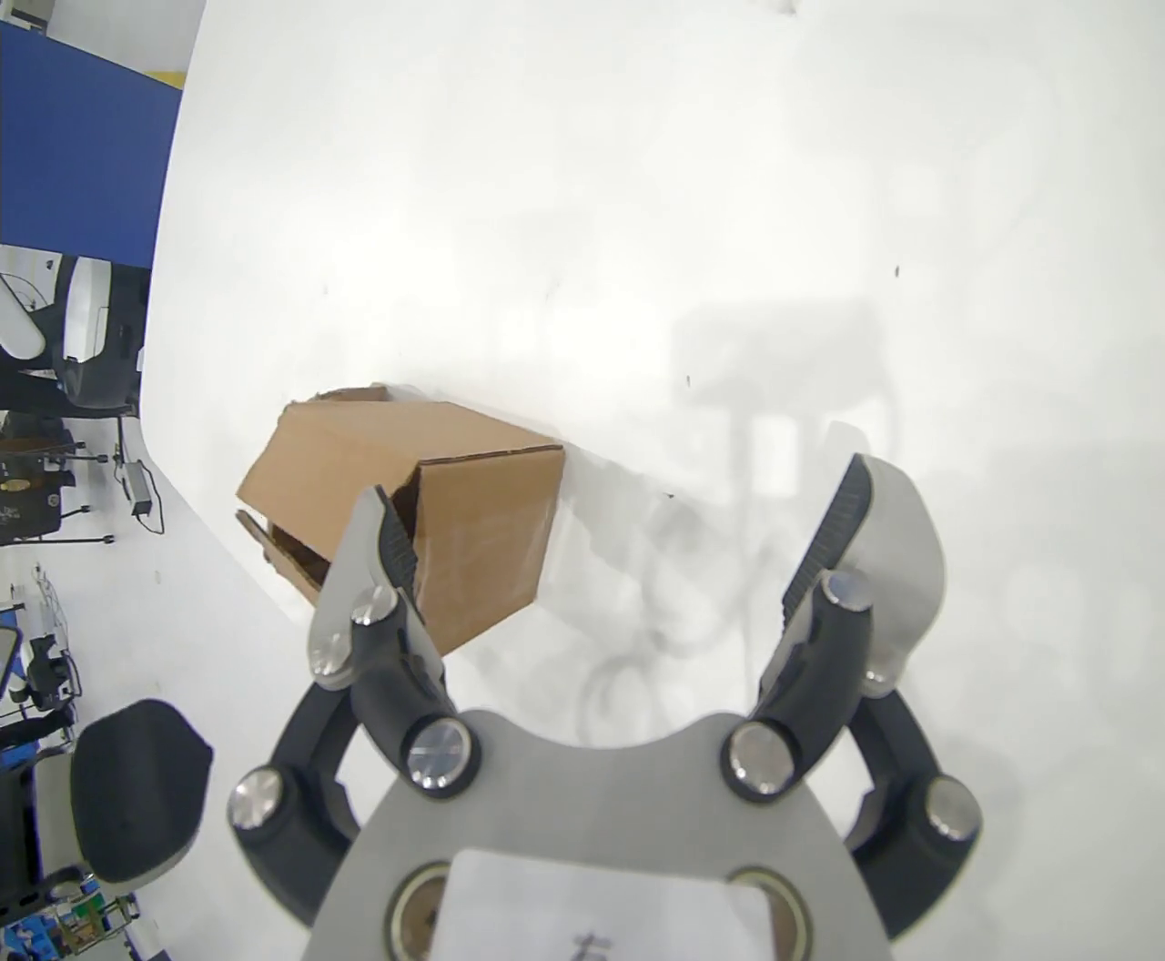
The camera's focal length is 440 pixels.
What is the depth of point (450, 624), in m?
0.17
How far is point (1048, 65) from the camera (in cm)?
11.7
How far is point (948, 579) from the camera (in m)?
0.14
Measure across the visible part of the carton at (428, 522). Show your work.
Actual size ≈ 12.8 cm
Endpoints: (256, 461), (543, 563)
Apparent size = √((543 - 256)² + (563 - 461)²) = 305 px
